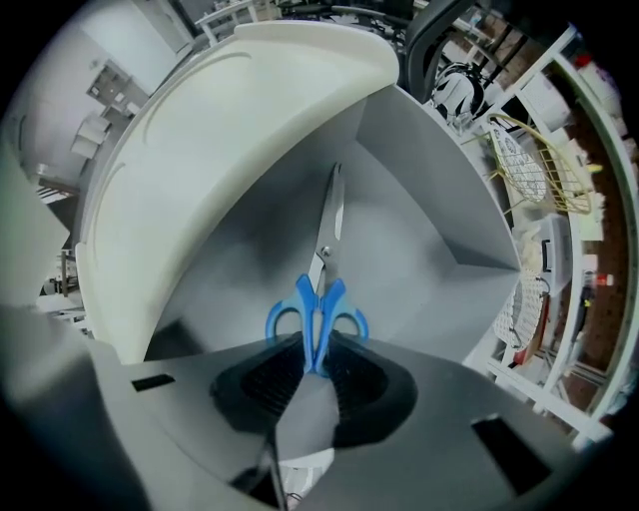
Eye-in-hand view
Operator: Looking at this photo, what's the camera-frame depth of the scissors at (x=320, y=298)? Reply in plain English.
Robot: The scissors at (x=320, y=298) lie at roughly 10.0 cm from the camera.
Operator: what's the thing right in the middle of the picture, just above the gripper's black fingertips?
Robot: it's a pair of scissors with blue handles.
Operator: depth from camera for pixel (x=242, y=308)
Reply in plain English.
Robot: Seen from the camera, pixel (x=242, y=308) lies at a depth of 9.7 cm.
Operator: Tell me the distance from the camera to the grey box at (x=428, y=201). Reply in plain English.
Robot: In this image, the depth of the grey box at (x=428, y=201) is roughly 8.3 cm.
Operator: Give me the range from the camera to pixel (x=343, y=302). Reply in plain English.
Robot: The depth of pixel (x=343, y=302) is 9.9 cm.
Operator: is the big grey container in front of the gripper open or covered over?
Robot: it's open, so you can see down inside it.
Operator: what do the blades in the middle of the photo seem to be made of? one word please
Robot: metal
